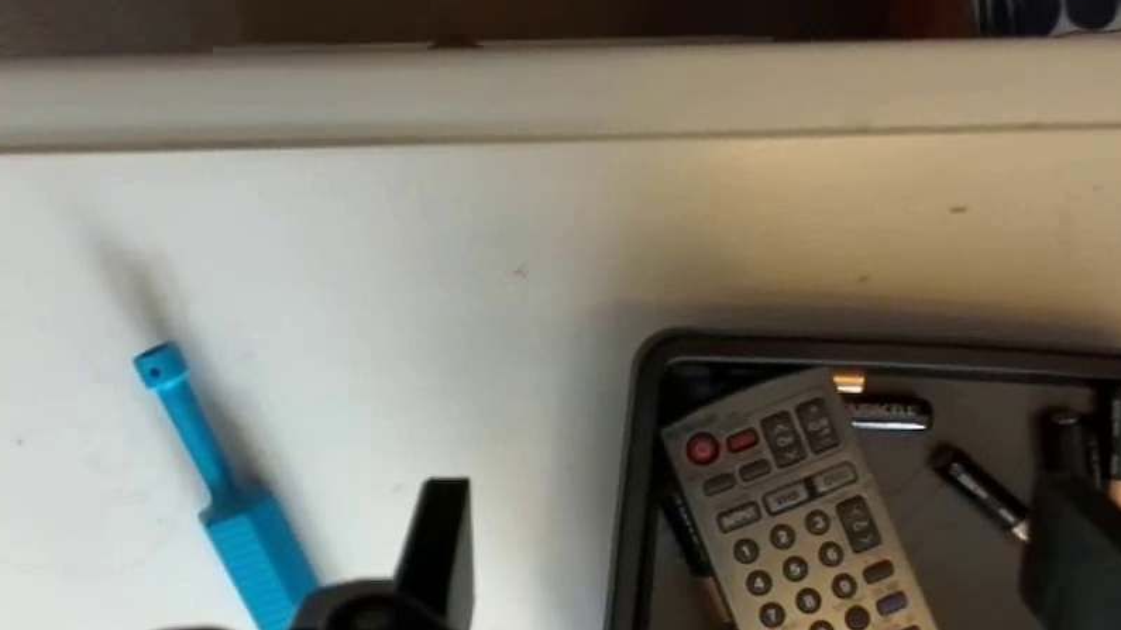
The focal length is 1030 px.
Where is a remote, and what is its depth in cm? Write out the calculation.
Position in the image: (829, 613)
Opposite edges: (731, 617), (900, 546)
Apparent size = sqrt((900 - 731)^2 + (617 - 546)^2) = 183 px
Real size: about 4.8 cm
Depth = focal length * real size / apparent size = 1030 * 4.8 / 183 = 27.0 cm
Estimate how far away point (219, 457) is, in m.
0.294
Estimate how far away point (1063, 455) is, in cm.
28.3
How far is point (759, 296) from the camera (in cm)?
29.5
